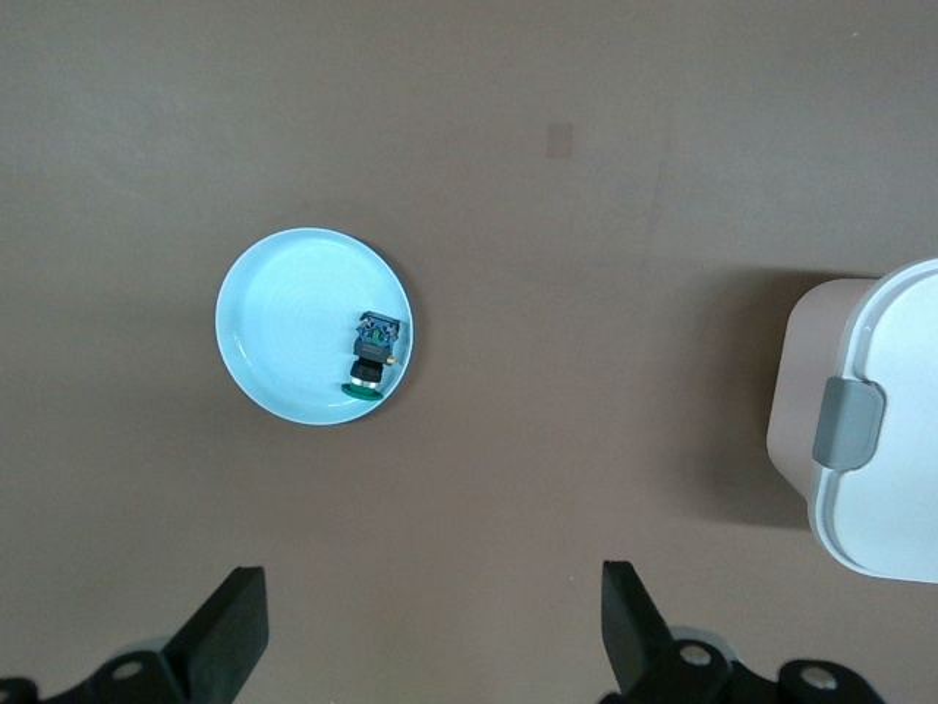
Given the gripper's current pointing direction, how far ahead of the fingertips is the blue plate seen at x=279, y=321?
38.5 cm
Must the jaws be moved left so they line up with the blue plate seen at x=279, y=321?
yep
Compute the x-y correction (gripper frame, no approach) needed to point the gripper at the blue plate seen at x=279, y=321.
17.6 cm to the left and 6.4 cm up
